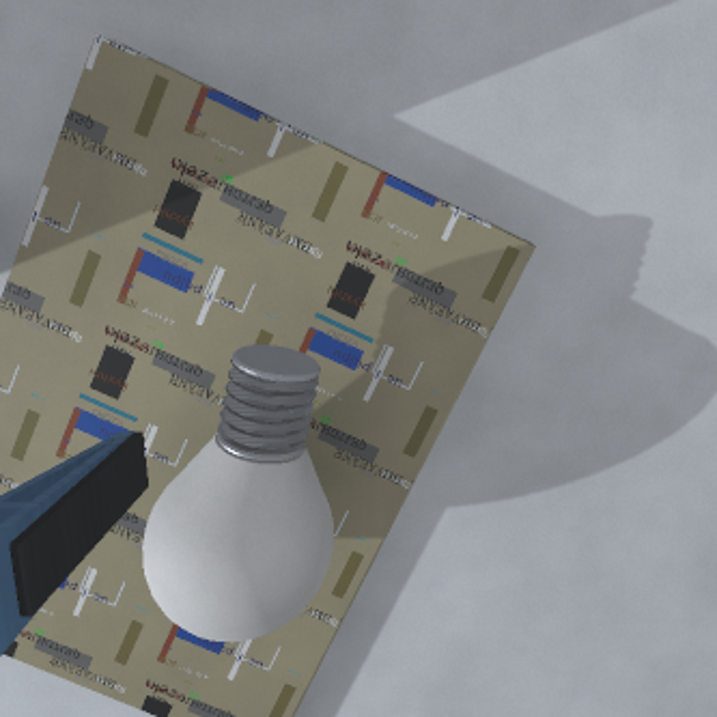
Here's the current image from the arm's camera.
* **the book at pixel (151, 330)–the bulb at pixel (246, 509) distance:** 7.3 cm
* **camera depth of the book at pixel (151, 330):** 23.7 cm
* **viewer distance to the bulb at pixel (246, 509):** 19.9 cm
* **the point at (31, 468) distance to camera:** 25.7 cm
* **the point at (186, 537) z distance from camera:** 19.9 cm
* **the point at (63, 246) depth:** 23.2 cm
